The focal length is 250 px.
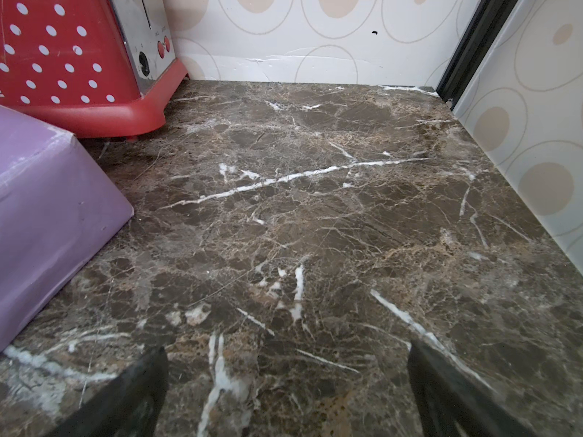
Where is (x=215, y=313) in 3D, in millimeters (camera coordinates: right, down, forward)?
(-52, 60, 165)

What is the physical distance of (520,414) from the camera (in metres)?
0.146

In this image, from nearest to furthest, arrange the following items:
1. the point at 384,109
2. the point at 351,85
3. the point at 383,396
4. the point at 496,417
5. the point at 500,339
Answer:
the point at 496,417, the point at 383,396, the point at 500,339, the point at 384,109, the point at 351,85

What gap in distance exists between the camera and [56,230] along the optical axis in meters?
0.148

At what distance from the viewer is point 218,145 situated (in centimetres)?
26.6

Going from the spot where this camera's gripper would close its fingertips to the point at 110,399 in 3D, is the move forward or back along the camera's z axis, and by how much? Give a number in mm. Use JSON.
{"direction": "back", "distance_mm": 28}

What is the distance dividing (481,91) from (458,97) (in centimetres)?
3.5

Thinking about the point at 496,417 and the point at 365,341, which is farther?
the point at 365,341

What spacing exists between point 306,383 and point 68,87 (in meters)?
0.291

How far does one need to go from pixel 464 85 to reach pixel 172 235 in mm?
469

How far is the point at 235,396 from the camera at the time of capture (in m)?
0.140

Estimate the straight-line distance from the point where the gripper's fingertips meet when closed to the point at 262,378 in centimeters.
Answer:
6.6

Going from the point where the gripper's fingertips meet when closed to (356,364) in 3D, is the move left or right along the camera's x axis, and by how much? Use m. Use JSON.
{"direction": "right", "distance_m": 0.042}

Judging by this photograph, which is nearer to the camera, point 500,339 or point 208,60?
point 500,339

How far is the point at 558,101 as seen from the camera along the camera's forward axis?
10.91 inches

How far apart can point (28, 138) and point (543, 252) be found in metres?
0.379

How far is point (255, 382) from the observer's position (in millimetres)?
145

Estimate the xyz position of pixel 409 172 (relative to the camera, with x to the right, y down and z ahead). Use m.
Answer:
(0.125, -0.046, 0.262)

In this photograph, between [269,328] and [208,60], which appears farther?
[208,60]

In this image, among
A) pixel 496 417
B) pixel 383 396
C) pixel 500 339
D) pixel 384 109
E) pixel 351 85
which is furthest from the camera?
pixel 351 85

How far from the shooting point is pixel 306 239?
20.5 cm

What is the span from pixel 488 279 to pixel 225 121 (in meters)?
0.297

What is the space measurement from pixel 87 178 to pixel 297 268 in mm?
154

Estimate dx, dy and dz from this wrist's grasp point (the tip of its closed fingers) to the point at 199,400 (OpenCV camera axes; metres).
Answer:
(-0.051, 0.046, 0.042)

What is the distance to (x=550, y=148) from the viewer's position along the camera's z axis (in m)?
0.285

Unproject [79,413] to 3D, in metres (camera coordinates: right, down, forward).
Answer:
(-0.055, 0.047, 0.062)

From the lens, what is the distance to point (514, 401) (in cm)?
14.9
